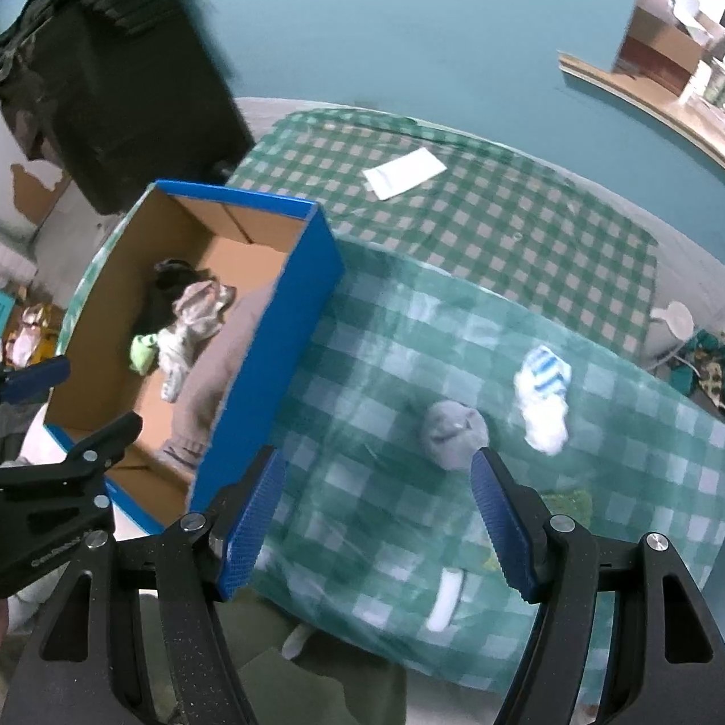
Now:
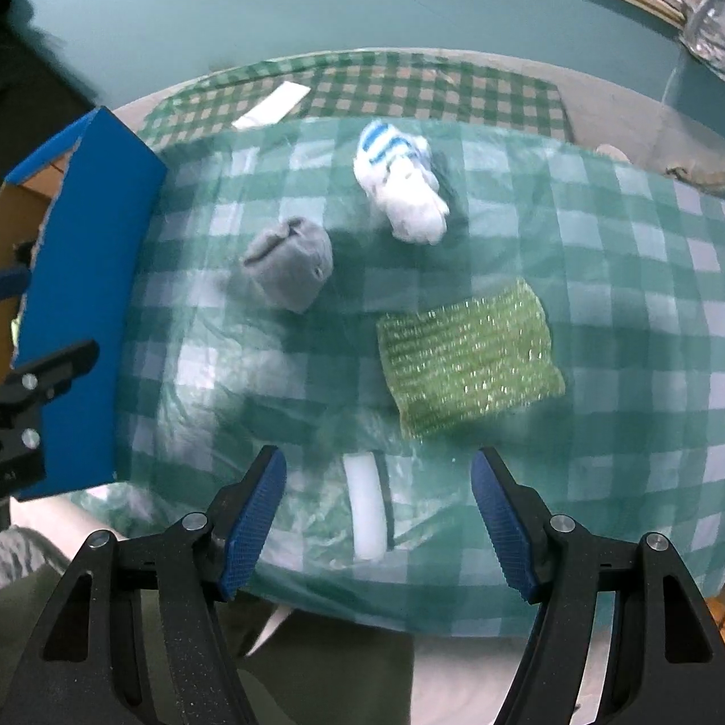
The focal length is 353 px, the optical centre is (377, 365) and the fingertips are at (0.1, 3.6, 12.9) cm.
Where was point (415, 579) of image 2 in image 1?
[453, 646]
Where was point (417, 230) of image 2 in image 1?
[542, 446]
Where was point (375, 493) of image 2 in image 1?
[454, 593]
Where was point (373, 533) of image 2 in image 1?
[442, 615]
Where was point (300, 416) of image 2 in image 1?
[423, 537]
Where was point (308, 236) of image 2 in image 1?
[477, 431]
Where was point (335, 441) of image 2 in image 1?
[440, 557]
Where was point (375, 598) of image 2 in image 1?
[422, 652]
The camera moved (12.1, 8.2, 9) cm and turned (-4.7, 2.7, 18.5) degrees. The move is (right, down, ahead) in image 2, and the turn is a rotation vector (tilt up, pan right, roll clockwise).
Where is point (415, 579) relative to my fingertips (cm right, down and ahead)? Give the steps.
Same point in image 1: (453, 646)
Lens distortion: too large to triangulate
Depth by eye ≈ 20.0 cm
Right of the camera ≈ 2.5 cm
Down from the camera ≈ 14.1 cm
From the fingertips = (right, down, depth) - fingertips = (2.5, 14.1, 20.0) - (0.1, 3.6, 12.9) = (2.4, 10.5, 7.1) cm
Between the fingers? no
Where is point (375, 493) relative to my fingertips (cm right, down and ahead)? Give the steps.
Same point in image 1: (454, 593)
Lens distortion: too large to triangulate
Depth by eye ≈ 20.3 cm
Right of the camera ≈ -0.1 cm
Down from the camera ≈ 7.7 cm
From the fingertips = (right, down, depth) - fingertips = (-0.1, 7.7, 20.3) - (0.1, 3.6, 12.9) = (-0.2, 4.1, 7.4) cm
Between the fingers? no
